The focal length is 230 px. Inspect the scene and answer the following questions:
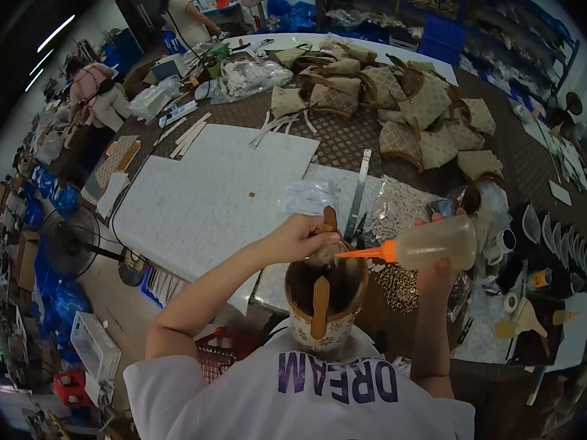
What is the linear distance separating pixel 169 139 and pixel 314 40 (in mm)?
1169

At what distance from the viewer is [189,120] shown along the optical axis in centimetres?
107.6

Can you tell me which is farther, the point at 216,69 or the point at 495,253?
the point at 216,69

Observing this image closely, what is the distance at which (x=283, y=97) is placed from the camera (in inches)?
36.32

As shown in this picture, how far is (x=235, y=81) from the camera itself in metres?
1.08

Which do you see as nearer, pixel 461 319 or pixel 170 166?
pixel 461 319

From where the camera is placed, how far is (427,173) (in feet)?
2.52

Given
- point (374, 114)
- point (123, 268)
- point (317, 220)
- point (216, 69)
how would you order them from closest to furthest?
point (317, 220)
point (374, 114)
point (216, 69)
point (123, 268)

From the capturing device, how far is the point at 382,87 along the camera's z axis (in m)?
0.79

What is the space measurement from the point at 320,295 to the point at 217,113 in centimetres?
112.2

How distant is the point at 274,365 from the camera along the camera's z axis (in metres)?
0.24

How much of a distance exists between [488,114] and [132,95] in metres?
3.24

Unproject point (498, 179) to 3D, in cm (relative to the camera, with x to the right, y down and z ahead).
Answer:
(90.1, -18.7, 67.4)

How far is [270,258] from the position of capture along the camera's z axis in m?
0.33

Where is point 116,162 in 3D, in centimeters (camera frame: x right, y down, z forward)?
(-110.7, -37.3, 106.6)

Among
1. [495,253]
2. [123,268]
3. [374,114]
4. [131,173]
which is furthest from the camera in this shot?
[123,268]

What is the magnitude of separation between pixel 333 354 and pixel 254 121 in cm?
96.7

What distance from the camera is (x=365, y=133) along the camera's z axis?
883 millimetres

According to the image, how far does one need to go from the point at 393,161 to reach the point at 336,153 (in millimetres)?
231

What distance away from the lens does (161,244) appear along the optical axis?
79.2 centimetres

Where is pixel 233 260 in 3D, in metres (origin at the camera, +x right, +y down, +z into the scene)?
(-0.090, 0.060, 0.331)

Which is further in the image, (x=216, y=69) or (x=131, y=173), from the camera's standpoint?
(x=216, y=69)

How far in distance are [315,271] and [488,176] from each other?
34.83 inches
